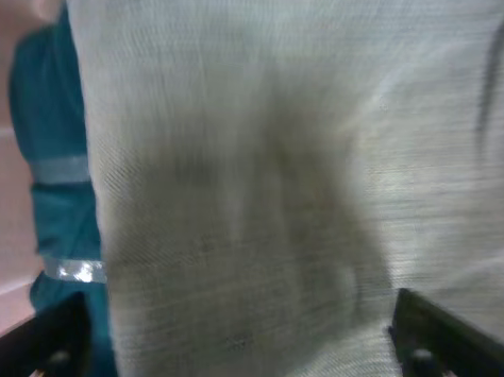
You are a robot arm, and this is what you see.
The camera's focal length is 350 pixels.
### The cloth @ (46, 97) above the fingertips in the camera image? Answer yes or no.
yes

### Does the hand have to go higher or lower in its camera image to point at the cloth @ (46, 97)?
up

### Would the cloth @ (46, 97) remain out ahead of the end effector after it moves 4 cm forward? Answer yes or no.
yes

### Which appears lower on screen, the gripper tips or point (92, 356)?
point (92, 356)

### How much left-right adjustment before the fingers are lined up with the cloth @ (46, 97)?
left 9.1 cm

